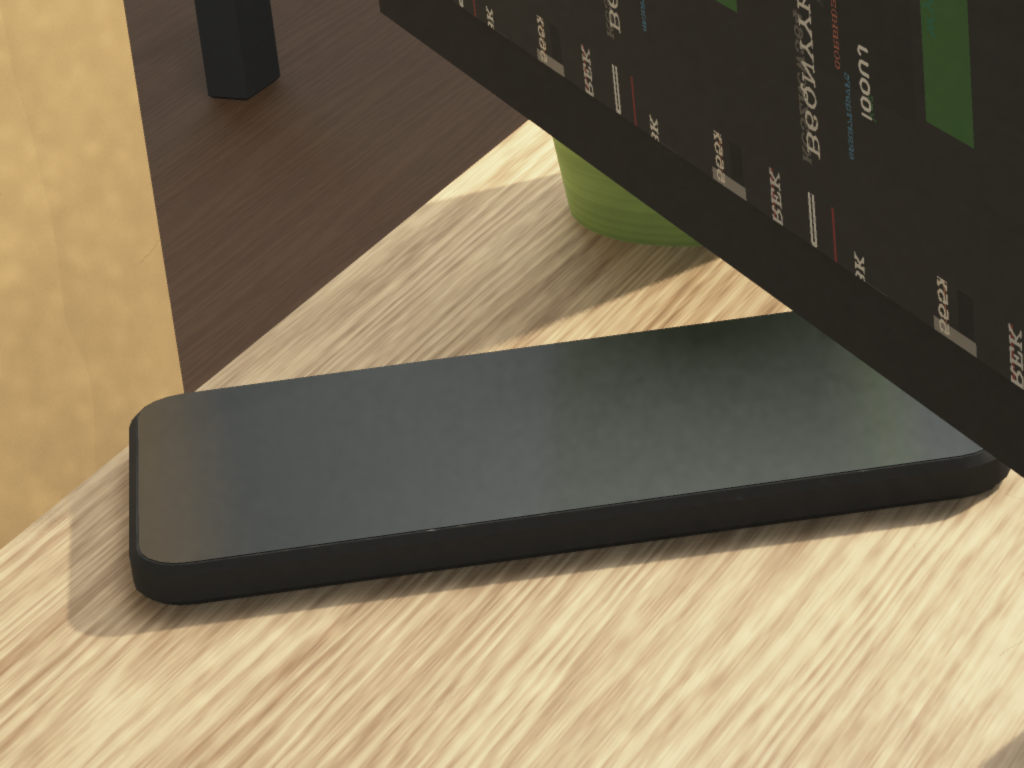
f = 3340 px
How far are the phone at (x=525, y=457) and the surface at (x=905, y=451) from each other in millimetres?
69 mm
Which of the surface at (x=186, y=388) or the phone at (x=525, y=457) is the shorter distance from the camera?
the phone at (x=525, y=457)
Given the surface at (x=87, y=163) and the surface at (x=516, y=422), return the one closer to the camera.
the surface at (x=516, y=422)
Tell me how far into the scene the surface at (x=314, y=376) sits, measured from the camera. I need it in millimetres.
653 mm
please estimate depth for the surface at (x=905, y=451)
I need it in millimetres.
596 mm
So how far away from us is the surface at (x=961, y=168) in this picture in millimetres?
344 mm
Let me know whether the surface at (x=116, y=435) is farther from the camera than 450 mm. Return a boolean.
true
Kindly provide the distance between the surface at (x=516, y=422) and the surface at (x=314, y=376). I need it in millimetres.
49 mm
